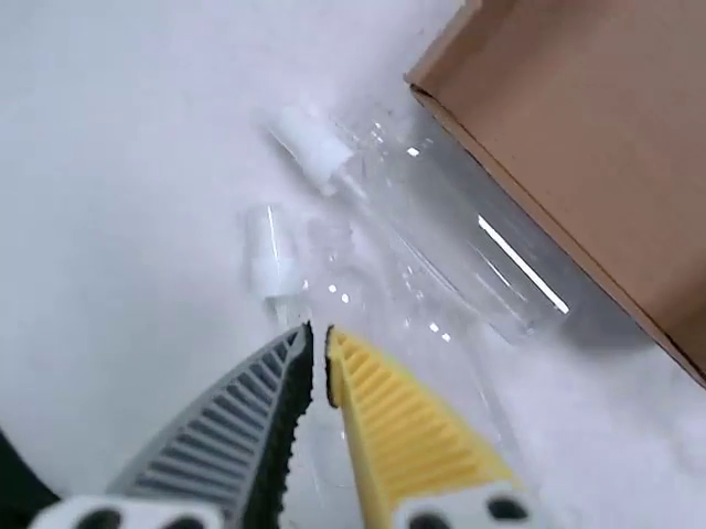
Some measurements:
**camera to the cardboard box seen at (596,132) distance pls**
approximately 210 millimeters

**From this vantage point, how far off is the white table seen at (120,164)?**
approximately 253 millimeters

**Please report the distance between the lens and the spot at (418,180).**
approximately 227 millimeters

**please estimate depth for the spot at (482,103)**
approximately 215 millimeters

